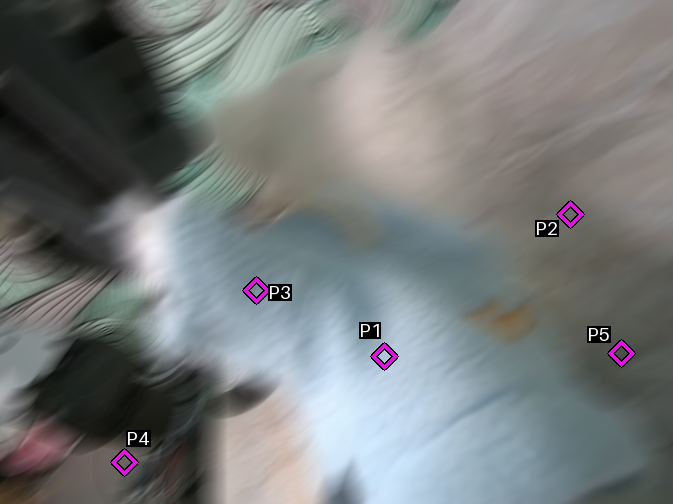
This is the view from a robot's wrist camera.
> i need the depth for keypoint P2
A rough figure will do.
21cm
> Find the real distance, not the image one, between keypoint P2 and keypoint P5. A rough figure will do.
10cm
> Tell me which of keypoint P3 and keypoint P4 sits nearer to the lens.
Keypoint P3
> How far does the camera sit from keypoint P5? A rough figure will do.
15cm
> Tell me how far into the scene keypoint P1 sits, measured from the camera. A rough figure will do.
6cm
